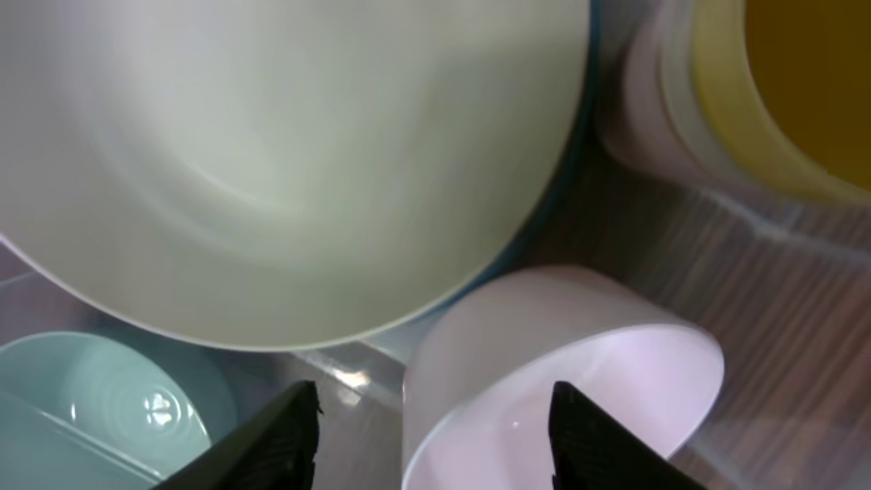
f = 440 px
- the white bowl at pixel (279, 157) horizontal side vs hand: left
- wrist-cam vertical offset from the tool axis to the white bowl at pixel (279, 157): 0.022 meters up
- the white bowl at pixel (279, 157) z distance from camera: 0.192 meters
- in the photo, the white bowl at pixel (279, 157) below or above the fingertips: above
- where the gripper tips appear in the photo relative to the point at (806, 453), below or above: above
